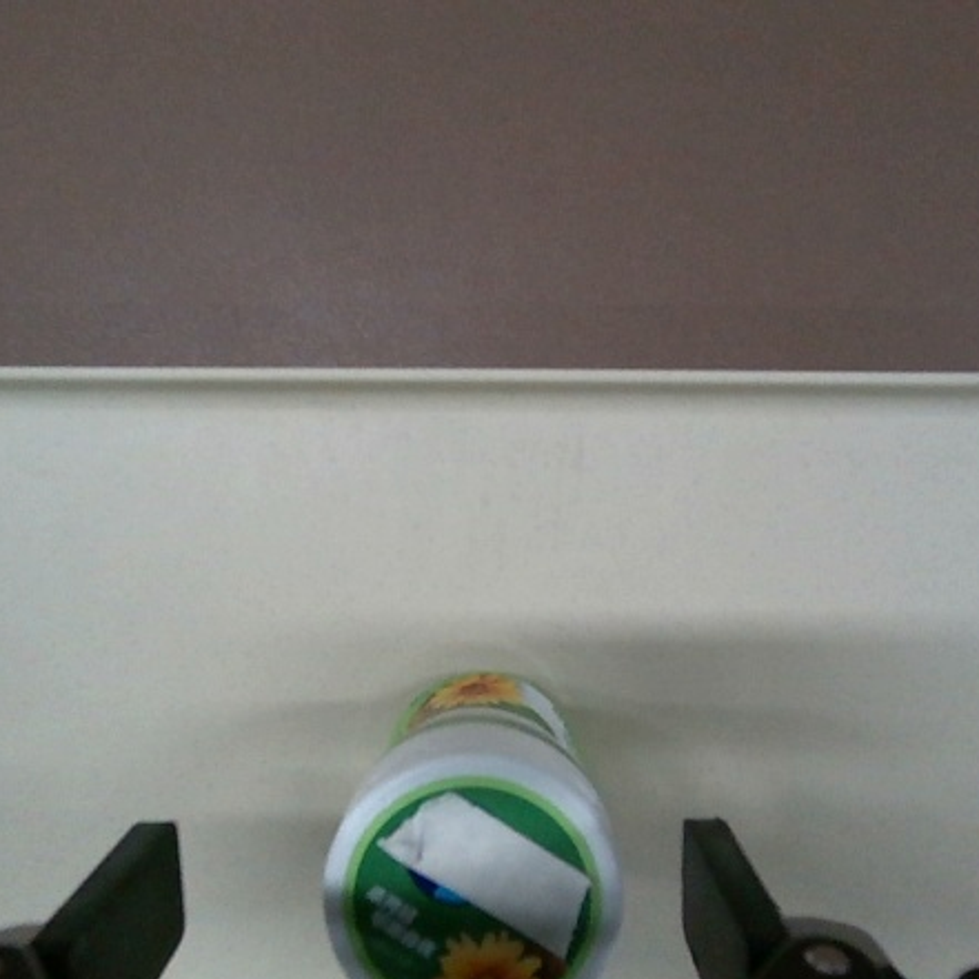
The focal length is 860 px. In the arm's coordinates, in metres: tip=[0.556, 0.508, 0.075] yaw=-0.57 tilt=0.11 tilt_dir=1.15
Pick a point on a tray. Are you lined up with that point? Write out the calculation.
Tray: at (826, 611)
Spot straight below the gripper: (436, 827)
Error right in the picture ~ 0.102 m
Error up in the picture ~ 0.028 m
Picture right, in the arm's axes = (cos(yaw), sin(yaw)) = (cos(-0.57), sin(-0.57)) = (0.842, -0.540)
Picture up, in the arm's axes = (-sin(yaw), cos(yaw)) = (0.540, 0.842)
Move = error right * picture right + error up * picture up = 0.102 * (0.842, -0.540) + 0.028 * (0.540, 0.842) = (0.101, -0.032) m
Goal = tip + move = (0.556, 0.508) + (0.101, -0.032) = (0.657, 0.476) m
Distance to move = sqrt(0.101**2 + (-0.032)**2) = 0.106 m
Lined up (within 0.02 m)? 0.106 >= 0.02, so no
